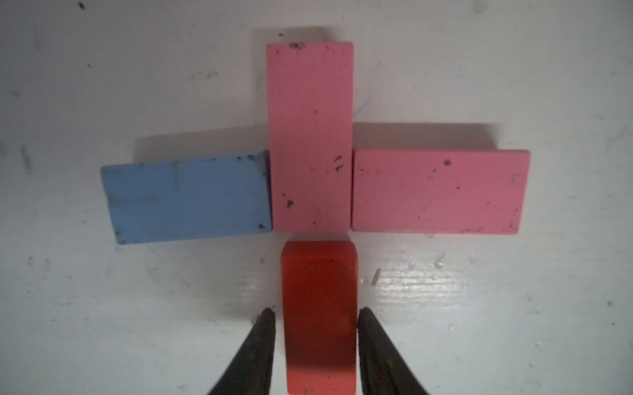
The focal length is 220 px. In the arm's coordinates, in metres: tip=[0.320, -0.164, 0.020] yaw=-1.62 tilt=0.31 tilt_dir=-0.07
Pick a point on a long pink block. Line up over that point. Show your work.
Long pink block: at (311, 70)
Going straight down, the gripper lands at: (315, 318)
Offset right in the image ~ -0.001 m
Offset up in the image ~ 0.090 m
Image right, in the arm's axes = (cos(yaw), sin(yaw)) = (cos(-1.62), sin(-1.62)) = (-0.049, -0.999)
Image up, in the arm's axes = (-sin(yaw), cos(yaw)) = (0.999, -0.049)
Move = offset right * image right + offset up * image up = -0.001 * (-0.049, -0.999) + 0.090 * (0.999, -0.049) = (0.090, -0.003) m
Goal = tip + move = (0.320, -0.164) + (0.090, -0.003) = (0.410, -0.167) m
Distance to move = sqrt(0.090**2 + (-0.003)**2) = 0.090 m
Lined up before moving (within 0.02 m)? 0.090 >= 0.02, so no
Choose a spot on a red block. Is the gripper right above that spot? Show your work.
Red block: at (319, 265)
Going straight down, the gripper lands at: (315, 318)
Offset right in the image ~ 0.002 m
Offset up in the image ~ 0.026 m
Image right, in the arm's axes = (cos(yaw), sin(yaw)) = (cos(-1.62), sin(-1.62)) = (-0.049, -0.999)
Image up, in the arm's axes = (-sin(yaw), cos(yaw)) = (0.999, -0.049)
Move = offset right * image right + offset up * image up = 0.002 * (-0.049, -0.999) + 0.026 * (0.999, -0.049) = (0.026, -0.003) m
Goal = tip + move = (0.320, -0.164) + (0.026, -0.003) = (0.346, -0.167) m
Distance to move = sqrt(0.026**2 + (-0.003)**2) = 0.026 m
Lined up (within 0.02 m)? 0.026 >= 0.02, so no
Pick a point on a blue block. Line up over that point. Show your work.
Blue block: at (185, 199)
Going straight down, the gripper lands at: (315, 318)
Offset right in the image ~ -0.047 m
Offset up in the image ~ 0.050 m
Image right, in the arm's axes = (cos(yaw), sin(yaw)) = (cos(-1.62), sin(-1.62)) = (-0.049, -0.999)
Image up, in the arm's axes = (-sin(yaw), cos(yaw)) = (0.999, -0.049)
Move = offset right * image right + offset up * image up = -0.047 * (-0.049, -0.999) + 0.050 * (0.999, -0.049) = (0.052, 0.045) m
Goal = tip + move = (0.320, -0.164) + (0.052, 0.045) = (0.372, -0.119) m
Distance to move = sqrt(0.052**2 + 0.045**2) = 0.069 m
Lined up before moving (within 0.02 m)? 0.069 >= 0.02, so no
